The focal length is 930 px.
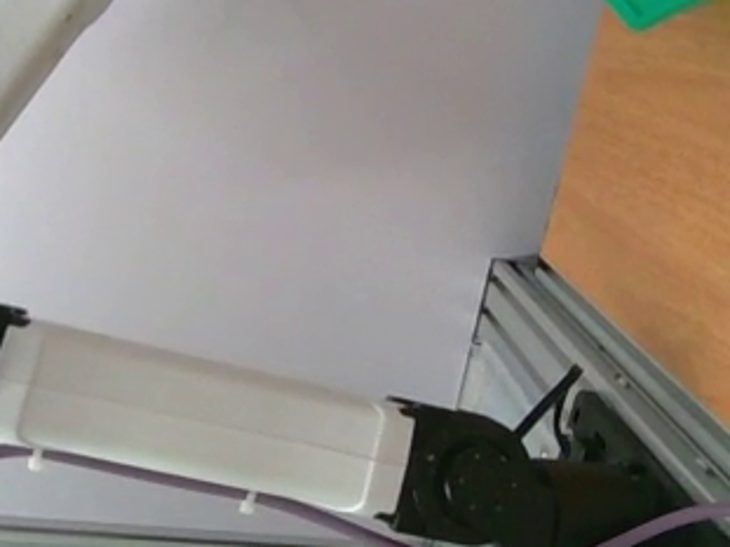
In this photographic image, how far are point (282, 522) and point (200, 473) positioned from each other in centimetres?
40.0

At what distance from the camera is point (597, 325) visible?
602 mm

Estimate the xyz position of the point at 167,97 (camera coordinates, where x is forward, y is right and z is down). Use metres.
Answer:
(0.685, -0.147, -0.132)

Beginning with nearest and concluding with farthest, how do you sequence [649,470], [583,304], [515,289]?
1. [649,470]
2. [583,304]
3. [515,289]

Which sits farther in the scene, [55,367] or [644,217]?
[644,217]

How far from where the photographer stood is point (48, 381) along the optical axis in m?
0.42

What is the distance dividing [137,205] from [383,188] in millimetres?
194

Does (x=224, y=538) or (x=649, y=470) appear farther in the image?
(x=224, y=538)

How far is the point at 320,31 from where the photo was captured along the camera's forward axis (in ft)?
2.25

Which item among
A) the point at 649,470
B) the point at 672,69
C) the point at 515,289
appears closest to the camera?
the point at 649,470

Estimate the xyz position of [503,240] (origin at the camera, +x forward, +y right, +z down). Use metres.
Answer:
(0.774, 0.116, -0.028)

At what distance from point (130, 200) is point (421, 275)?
244mm

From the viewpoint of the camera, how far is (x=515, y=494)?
1.492ft

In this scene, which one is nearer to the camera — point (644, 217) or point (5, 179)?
point (644, 217)

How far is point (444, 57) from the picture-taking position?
0.71 metres

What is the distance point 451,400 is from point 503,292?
125 mm

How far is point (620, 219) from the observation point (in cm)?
58.0

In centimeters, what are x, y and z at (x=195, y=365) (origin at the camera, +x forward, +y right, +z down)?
(43.7, -7.9, 4.3)

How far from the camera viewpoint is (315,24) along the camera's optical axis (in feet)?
2.24

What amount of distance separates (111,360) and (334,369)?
38.3cm

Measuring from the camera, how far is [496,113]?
73.1 cm

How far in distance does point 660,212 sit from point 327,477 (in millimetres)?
247

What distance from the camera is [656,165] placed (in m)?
0.54
